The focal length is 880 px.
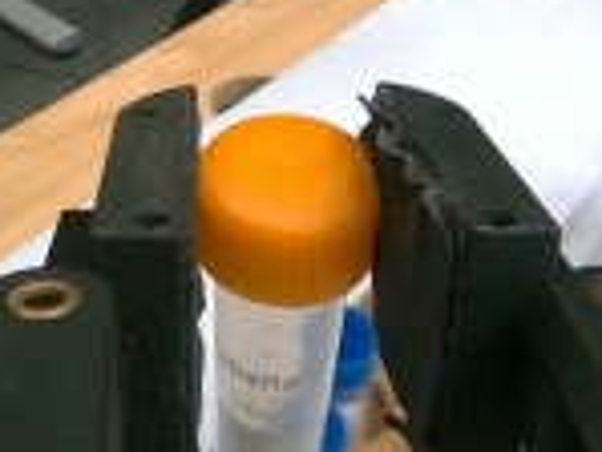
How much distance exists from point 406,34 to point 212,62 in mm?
117

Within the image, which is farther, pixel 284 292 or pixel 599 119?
pixel 599 119

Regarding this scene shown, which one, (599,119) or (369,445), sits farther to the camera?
(599,119)

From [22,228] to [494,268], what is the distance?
0.37 meters

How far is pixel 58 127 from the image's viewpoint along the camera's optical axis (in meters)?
0.47

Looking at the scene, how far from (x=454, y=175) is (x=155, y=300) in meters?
0.03

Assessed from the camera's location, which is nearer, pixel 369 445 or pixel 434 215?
pixel 434 215

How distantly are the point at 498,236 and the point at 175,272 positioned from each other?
0.090ft

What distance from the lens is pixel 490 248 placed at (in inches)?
2.99

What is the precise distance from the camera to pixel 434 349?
8.1 cm

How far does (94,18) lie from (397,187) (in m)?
1.69

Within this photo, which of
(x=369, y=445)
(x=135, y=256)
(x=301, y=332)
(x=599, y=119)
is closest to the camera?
(x=135, y=256)

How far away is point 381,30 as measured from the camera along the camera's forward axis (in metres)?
0.53

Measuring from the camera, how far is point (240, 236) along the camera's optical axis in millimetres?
88

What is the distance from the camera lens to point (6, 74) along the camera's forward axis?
1523 millimetres

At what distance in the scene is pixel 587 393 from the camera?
6.9 cm

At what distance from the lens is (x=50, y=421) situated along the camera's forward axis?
5.9 cm

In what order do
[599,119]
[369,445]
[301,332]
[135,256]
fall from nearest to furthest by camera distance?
[135,256], [301,332], [369,445], [599,119]

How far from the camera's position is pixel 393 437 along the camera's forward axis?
224 millimetres

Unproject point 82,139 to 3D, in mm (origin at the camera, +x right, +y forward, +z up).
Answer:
(-119, 467, 47)

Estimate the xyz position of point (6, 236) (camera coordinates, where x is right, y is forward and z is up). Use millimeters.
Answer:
(-142, 411, -5)

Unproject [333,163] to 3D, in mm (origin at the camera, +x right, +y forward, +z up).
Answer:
(3, 96, 7)

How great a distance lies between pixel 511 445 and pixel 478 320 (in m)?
0.01
